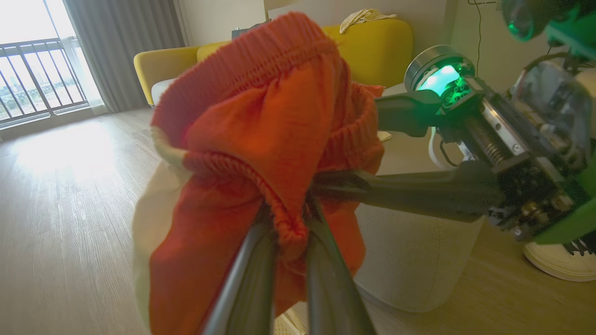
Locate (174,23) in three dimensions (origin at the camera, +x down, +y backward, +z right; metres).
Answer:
(-1.810, -2.947, -1.607)

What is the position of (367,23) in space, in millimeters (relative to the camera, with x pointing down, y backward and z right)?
(-771, -1254, 399)

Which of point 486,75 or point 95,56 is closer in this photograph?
point 486,75

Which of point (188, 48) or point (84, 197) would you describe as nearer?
point (84, 197)

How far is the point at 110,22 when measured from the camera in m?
2.512

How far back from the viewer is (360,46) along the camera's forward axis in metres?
1.277

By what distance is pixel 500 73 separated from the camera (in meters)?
1.366

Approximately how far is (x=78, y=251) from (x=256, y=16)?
85.64 inches

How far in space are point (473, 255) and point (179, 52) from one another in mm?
2853

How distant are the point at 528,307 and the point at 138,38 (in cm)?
384.3

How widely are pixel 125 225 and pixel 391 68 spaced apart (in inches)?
60.23

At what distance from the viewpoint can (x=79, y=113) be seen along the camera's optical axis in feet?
8.557

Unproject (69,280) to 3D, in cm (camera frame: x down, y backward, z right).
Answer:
(38.2, -68.4, -71.9)

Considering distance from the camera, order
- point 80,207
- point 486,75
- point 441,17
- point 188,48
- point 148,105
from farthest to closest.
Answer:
point 148,105
point 188,48
point 486,75
point 441,17
point 80,207

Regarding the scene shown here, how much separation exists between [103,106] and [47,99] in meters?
0.528

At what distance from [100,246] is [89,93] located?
2794 mm

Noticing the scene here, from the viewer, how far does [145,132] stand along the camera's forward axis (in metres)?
1.948

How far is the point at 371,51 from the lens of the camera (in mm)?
1250

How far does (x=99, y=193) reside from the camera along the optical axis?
113.0 cm

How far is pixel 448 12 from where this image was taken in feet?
4.100

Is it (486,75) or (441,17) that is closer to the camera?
(441,17)

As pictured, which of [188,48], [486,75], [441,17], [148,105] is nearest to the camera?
[441,17]

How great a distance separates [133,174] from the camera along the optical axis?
128.8 cm
